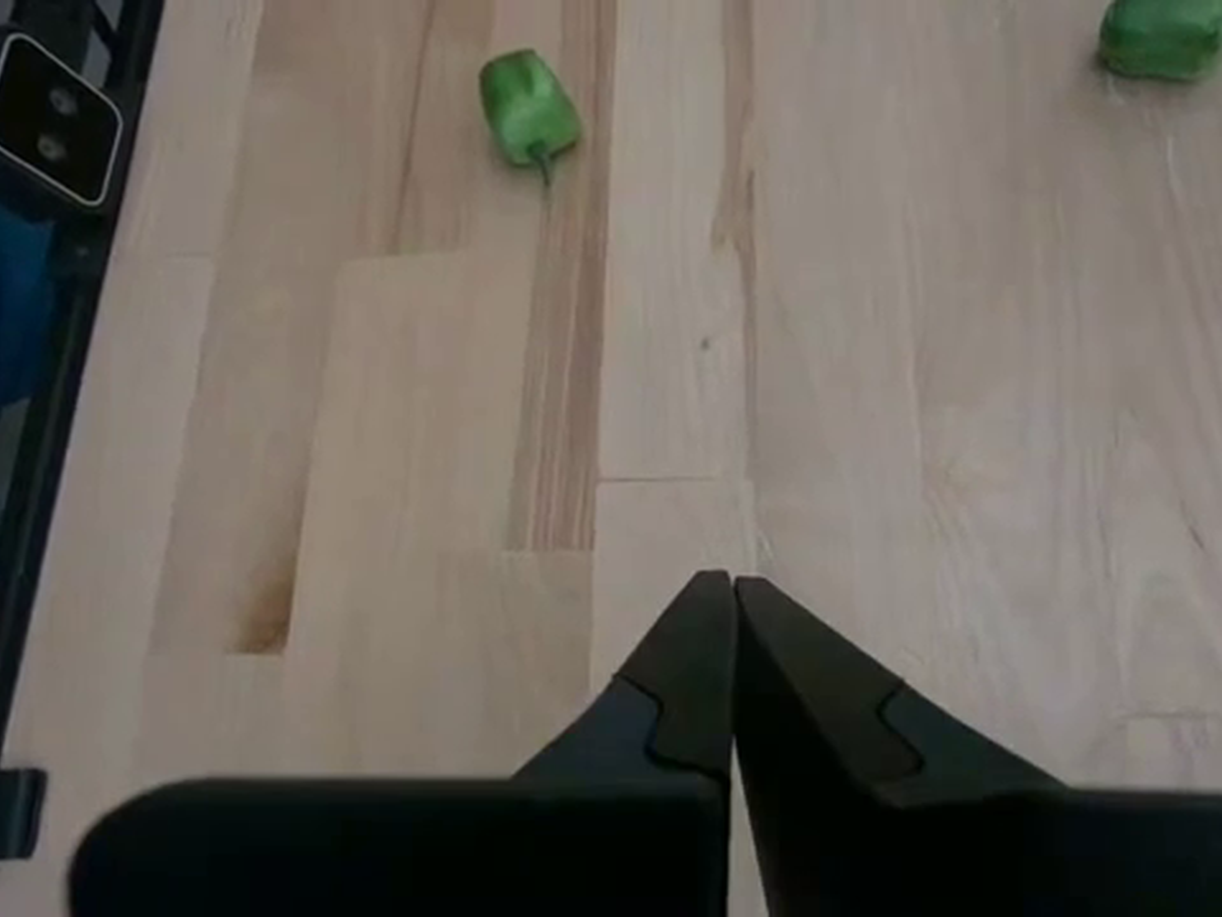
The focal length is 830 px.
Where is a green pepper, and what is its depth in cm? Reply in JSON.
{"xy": [530, 105], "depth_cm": 25.9}
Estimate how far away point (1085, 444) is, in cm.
23.1
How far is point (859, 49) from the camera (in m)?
0.273
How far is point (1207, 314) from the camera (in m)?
0.235
